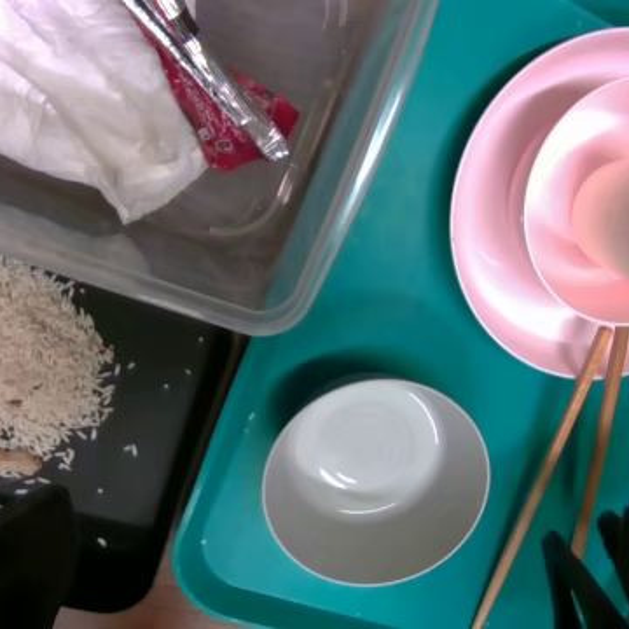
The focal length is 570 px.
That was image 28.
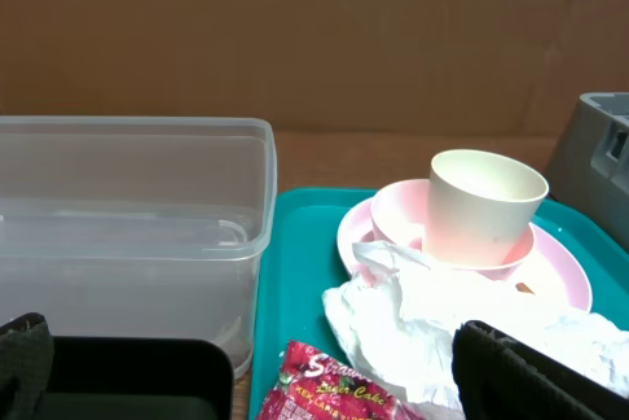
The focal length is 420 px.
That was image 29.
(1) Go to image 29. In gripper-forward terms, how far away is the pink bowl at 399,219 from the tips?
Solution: About 0.266m along the axis.
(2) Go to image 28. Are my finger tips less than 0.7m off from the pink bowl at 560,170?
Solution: yes
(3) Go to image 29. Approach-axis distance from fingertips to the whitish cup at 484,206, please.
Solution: 0.174m or so.
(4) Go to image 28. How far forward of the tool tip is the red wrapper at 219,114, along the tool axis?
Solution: Looks like 0.205m.
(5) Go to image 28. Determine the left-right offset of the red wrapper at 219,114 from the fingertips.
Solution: About 0.061m to the left.
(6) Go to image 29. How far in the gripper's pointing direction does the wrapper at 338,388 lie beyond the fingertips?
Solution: Estimated 0.092m.
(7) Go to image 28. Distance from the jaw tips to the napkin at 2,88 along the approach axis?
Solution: 0.182m forward.
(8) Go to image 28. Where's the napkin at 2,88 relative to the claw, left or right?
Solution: For the napkin at 2,88, it's left.
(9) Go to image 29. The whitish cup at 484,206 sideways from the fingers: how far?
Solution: About 0.153m to the right.
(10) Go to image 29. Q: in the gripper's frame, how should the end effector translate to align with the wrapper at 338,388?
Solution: Slide 0.047m to the right and 0.134m down.
